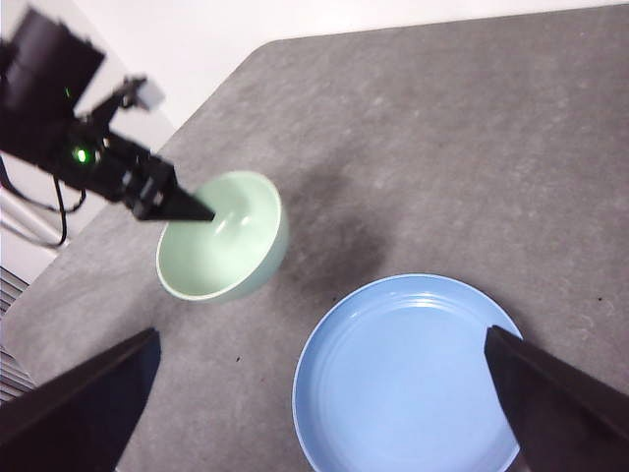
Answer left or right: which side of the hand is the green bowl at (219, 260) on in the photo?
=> Left
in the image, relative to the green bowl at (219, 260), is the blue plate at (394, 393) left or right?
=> Right
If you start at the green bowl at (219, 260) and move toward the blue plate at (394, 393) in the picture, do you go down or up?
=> Down
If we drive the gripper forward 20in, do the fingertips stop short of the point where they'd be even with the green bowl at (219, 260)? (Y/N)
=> N
